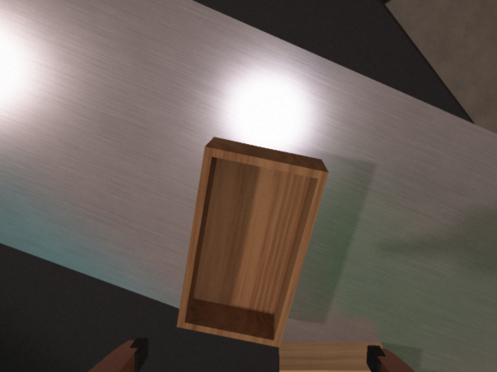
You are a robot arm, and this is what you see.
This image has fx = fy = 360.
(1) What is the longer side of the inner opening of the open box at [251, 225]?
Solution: 13.7 centimetres
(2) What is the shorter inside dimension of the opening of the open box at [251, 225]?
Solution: 7.2 centimetres
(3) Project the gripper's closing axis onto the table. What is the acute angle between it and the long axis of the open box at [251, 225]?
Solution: 80°
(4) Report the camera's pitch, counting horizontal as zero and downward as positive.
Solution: 72°
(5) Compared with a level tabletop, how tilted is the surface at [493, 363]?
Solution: 0°
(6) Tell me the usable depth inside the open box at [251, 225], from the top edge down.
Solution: 3.2 centimetres
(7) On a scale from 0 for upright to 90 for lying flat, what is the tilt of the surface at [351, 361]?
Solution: 0°
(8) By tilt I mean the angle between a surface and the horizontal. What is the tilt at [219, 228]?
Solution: 0°
